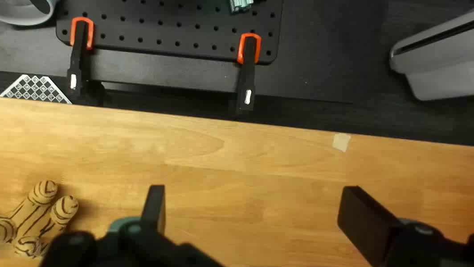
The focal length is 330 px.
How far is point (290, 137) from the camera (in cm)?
47.5
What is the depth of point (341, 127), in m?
1.31
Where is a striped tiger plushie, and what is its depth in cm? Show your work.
Location: (27, 228)
Edges: (12, 244), (57, 187)
Apparent size = sqrt((57 - 12)^2 + (244 - 187)^2) = 73 px
Actual size ≈ 8.9 cm
Depth = focal length * actual size / apparent size = 330 * 8.9 / 73 = 40.2 cm
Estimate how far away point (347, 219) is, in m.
0.15
